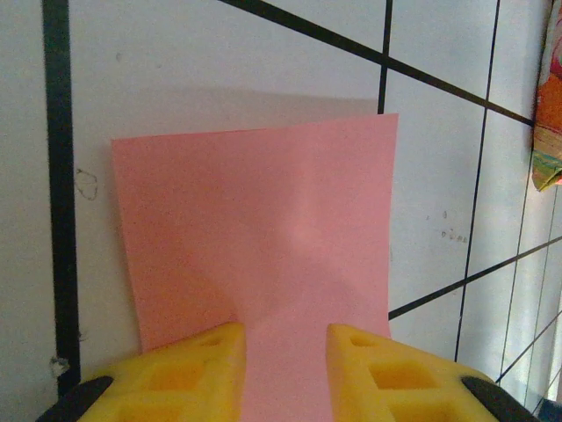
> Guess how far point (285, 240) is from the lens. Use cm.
10.2 centimeters
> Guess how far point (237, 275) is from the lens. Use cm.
9.2 centimeters
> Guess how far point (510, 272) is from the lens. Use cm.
26.1 centimeters
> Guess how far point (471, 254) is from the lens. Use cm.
20.1 centimeters
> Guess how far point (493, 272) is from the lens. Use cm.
23.4 centimeters
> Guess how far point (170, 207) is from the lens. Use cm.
7.8 centimeters
